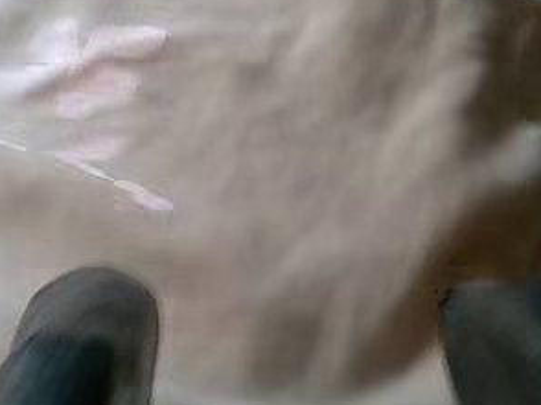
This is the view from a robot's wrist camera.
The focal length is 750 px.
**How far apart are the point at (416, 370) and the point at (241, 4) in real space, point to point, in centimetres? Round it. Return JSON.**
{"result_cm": 10}

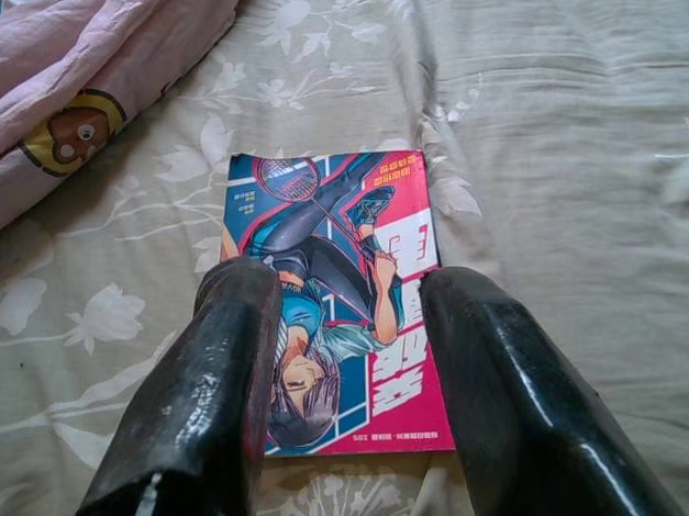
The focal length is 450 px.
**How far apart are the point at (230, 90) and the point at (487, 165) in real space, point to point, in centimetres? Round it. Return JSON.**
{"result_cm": 19}

